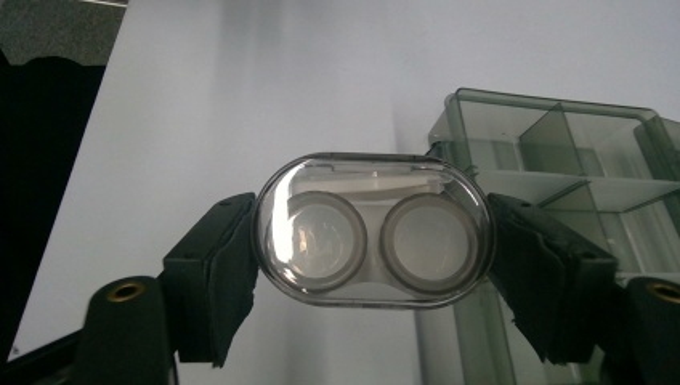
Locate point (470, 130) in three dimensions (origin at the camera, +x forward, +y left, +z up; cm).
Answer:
(21.4, -8.1, 3.8)

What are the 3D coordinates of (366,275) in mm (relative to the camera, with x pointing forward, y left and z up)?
(76, -6, -18)

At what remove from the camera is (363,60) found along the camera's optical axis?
0.777ft

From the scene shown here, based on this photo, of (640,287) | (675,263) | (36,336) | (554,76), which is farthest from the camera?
(554,76)

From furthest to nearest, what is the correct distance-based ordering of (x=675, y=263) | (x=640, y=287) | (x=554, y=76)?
(x=554, y=76), (x=675, y=263), (x=640, y=287)

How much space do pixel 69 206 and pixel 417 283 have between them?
0.560 ft

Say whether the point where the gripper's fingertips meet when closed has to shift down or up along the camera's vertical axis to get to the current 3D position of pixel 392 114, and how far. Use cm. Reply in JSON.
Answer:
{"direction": "up", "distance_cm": 5.6}

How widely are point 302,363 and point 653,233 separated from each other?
0.705ft

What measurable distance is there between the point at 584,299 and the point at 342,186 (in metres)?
0.054

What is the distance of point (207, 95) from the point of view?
204 millimetres

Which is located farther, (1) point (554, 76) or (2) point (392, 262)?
(1) point (554, 76)

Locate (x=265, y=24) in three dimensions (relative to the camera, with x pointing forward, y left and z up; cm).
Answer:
(23.4, 5.0, 11.3)

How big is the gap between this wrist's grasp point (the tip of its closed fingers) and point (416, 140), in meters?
0.118

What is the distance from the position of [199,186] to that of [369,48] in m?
0.148

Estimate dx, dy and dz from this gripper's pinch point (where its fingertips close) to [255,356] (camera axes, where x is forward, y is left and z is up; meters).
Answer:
(0.041, 0.046, -0.066)

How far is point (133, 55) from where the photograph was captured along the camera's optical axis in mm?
206

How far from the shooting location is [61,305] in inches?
5.85

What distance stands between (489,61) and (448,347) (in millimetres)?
204

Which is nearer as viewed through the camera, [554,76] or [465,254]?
[465,254]

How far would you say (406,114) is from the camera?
224mm

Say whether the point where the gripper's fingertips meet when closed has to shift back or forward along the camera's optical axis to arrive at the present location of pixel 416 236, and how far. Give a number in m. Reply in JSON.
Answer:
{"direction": "back", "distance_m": 0.034}

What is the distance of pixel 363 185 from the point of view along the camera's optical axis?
85 millimetres

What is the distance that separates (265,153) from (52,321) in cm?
12.1

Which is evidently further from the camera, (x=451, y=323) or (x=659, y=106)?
(x=659, y=106)

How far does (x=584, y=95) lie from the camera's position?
26.3 centimetres

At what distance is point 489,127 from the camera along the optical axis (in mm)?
210

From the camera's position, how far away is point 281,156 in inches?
7.70
